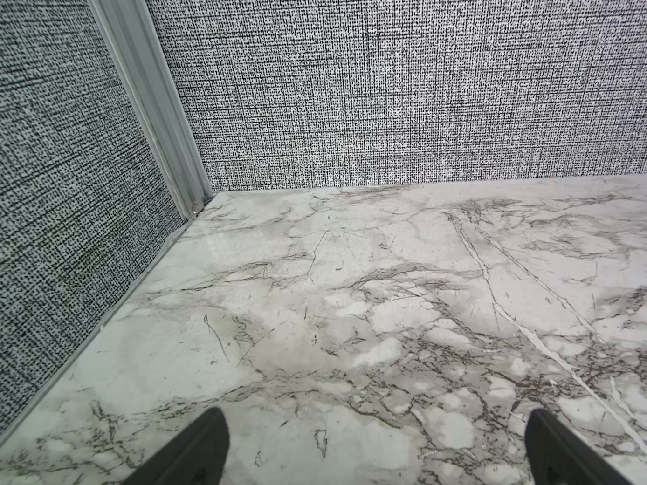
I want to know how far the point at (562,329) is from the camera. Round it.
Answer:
0.22 metres
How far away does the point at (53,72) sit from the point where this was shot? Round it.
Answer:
0.37 metres
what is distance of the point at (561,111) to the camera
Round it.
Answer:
0.41 metres
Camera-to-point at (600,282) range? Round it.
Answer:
0.25 metres
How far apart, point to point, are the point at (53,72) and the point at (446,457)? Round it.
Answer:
0.48 metres
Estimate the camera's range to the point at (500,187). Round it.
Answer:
0.41 metres
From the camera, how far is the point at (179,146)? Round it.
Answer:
0.49 metres
